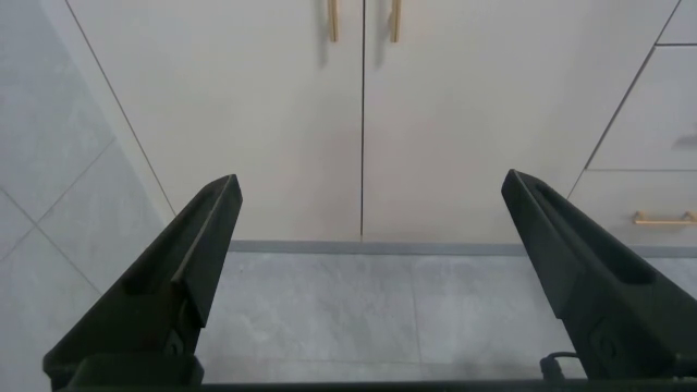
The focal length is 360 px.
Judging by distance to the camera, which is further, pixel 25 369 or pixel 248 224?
pixel 248 224

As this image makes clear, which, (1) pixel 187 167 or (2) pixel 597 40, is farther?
(1) pixel 187 167

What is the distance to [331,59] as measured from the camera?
54.1cm

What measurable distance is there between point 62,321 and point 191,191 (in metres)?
0.306

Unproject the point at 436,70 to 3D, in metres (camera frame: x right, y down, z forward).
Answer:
(0.136, -0.199, 0.551)

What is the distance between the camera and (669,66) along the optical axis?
0.541 meters

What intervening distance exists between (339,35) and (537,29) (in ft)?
0.927

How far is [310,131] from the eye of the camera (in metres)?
0.633

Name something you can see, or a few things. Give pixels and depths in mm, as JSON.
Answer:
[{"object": "double cabinet doors", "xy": [363, 109], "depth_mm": 604}]

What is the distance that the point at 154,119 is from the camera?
2.027 ft

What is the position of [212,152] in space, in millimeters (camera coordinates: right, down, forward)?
(-254, -86, 668)

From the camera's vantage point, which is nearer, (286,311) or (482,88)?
(482,88)

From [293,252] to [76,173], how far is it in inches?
21.09

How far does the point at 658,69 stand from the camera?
1.781 ft

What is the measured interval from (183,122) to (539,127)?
2.040ft

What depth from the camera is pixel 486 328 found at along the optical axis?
32.35 inches

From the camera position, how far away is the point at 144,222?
2.432ft

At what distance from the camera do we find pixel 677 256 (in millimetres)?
903
